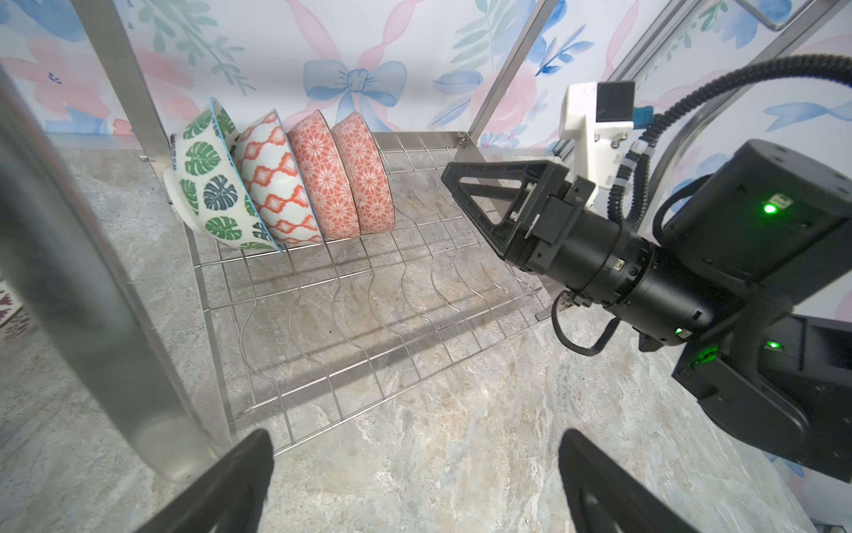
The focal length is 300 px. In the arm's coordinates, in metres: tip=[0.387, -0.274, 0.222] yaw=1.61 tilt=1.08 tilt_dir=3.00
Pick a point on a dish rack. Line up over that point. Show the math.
Dish rack: at (335, 323)
Spot straight below the gripper: (339, 472)
Offset right in the image ≈ -0.022 m
Offset up in the image ≈ 0.126 m
Image right, in the arm's axes = (cos(yaw), sin(yaw)) = (cos(1.61), sin(1.61)) = (-0.039, 0.999)
Image up, in the arm's axes = (-sin(yaw), cos(yaw)) = (-0.999, -0.039)
Move = offset right × image right + offset up × image up = -0.022 × (-0.039, 0.999) + 0.126 × (-0.999, -0.039) = (-0.125, -0.027) m
Target = tip + move = (0.387, -0.274) + (-0.125, -0.027) = (0.262, -0.301) m
Distance to move = √((-0.125)² + (-0.027)²) = 0.128 m
Already lined up (within 0.02 m)? 0.128 ≥ 0.02, so no
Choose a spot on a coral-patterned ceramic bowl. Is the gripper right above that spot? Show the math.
Coral-patterned ceramic bowl: at (312, 141)
Spot straight below the gripper: (339, 472)
Offset right in the image ≈ -0.069 m
Offset up in the image ≈ 0.213 m
Image right, in the arm's axes = (cos(yaw), sin(yaw)) = (cos(1.61), sin(1.61)) = (-0.039, 0.999)
Image up, in the arm's axes = (-sin(yaw), cos(yaw)) = (-0.999, -0.039)
Move = offset right × image right + offset up × image up = -0.069 × (-0.039, 0.999) + 0.213 × (-0.999, -0.039) = (-0.210, -0.077) m
Target = tip + move = (0.387, -0.274) + (-0.210, -0.077) = (0.177, -0.351) m
Distance to move = √((-0.210)² + (-0.077)²) = 0.224 m
Lined up (within 0.02 m)? 0.224 ≥ 0.02, so no
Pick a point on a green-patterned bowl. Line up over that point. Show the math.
Green-patterned bowl: at (205, 184)
Spot straight below the gripper: (339, 472)
Offset right in the image ≈ -0.129 m
Offset up in the image ≈ 0.155 m
Image right, in the arm's axes = (cos(yaw), sin(yaw)) = (cos(1.61), sin(1.61)) = (-0.039, 0.999)
Image up, in the arm's axes = (-sin(yaw), cos(yaw)) = (-0.999, -0.039)
Move = offset right × image right + offset up × image up = -0.129 × (-0.039, 0.999) + 0.155 × (-0.999, -0.039) = (-0.150, -0.135) m
Target = tip + move = (0.387, -0.274) + (-0.150, -0.135) = (0.237, -0.409) m
Distance to move = √((-0.150)² + (-0.135)²) = 0.202 m
Already lined up (within 0.02 m)? 0.202 ≥ 0.02, so no
